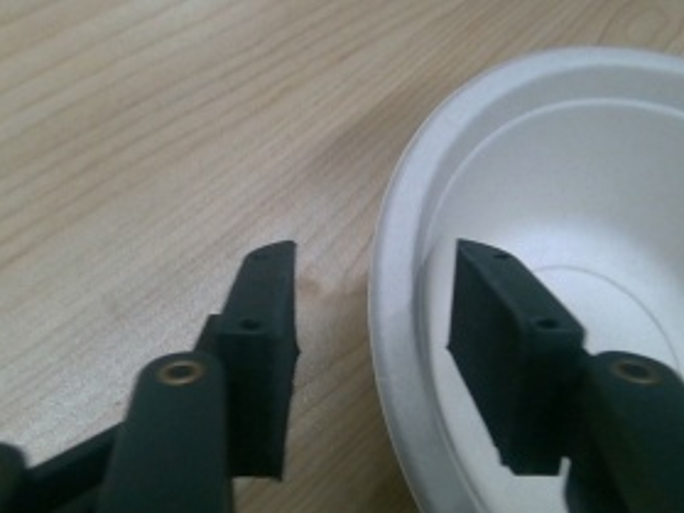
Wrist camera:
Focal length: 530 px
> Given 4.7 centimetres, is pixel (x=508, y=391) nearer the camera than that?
nope
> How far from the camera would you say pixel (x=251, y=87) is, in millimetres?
Depth: 156 millimetres.
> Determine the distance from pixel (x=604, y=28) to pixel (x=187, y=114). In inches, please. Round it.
6 inches
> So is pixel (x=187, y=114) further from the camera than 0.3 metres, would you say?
nope
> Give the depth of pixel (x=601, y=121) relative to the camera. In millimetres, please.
Close to 132 millimetres.
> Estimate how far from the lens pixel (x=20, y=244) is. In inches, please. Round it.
It's 5 inches away.
